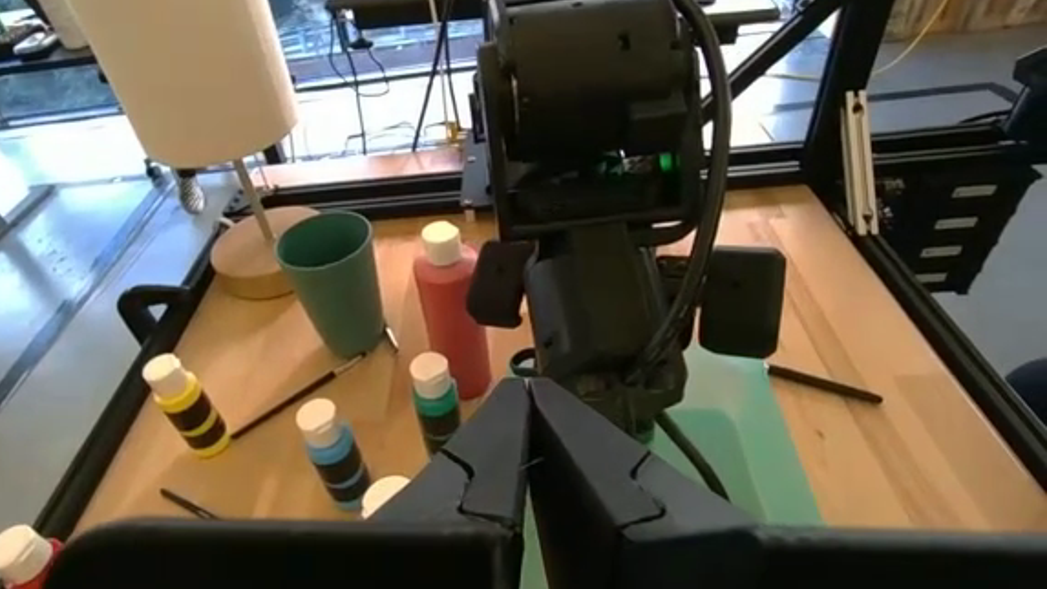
The longest side of the green cup is approximately 131 millimeters.
For the green cup, the width is 72 millimeters.
The direct distance between the green cup near 326,246 and the white cylinder near 176,21 works out to 217 millimeters.
